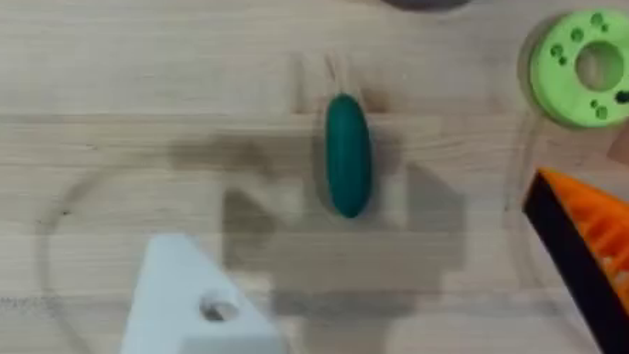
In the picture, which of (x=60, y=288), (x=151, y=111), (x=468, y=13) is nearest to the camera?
(x=60, y=288)

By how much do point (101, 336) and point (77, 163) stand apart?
13.5cm

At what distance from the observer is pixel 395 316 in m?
0.400

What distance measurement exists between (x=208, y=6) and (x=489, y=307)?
33.4 cm

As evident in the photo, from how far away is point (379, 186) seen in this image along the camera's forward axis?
1.373ft

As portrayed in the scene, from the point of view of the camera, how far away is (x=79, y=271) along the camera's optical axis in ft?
1.257

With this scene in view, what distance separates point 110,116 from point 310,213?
17.8 cm

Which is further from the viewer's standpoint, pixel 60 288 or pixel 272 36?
pixel 272 36

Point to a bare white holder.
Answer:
(184, 339)

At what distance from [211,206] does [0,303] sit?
174 millimetres

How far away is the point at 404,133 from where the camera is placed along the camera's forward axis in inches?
16.84

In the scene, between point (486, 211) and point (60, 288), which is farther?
point (486, 211)

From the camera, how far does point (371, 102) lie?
1.410 ft

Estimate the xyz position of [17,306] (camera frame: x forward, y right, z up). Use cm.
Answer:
(37.3, -22.4, -9.7)

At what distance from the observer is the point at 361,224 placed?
410 mm

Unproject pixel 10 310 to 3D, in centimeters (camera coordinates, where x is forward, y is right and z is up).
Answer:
(37.2, -22.9, -10.1)

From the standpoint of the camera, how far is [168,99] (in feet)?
1.362

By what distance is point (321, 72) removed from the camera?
431mm
